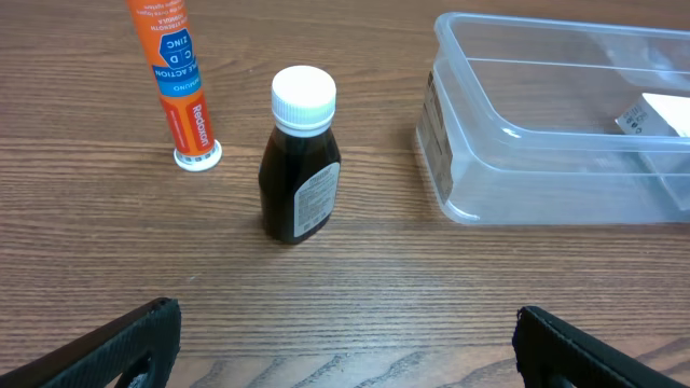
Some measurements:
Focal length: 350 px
If the jaws kept going straight ahead, would they pass within 2.1 cm of the white cap located at (303, 87)? Return a boolean.
false
The orange tube - up or down from the tool axis in the wrist image?
up
Relative to the gripper, how far over to the left or right is the orange tube? Measure in cm.
9.3 left
Along the gripper's forward direction, how far do the fingertips have left to the white cap located at (303, 87)? Measure in cm. Digits only.
9.1
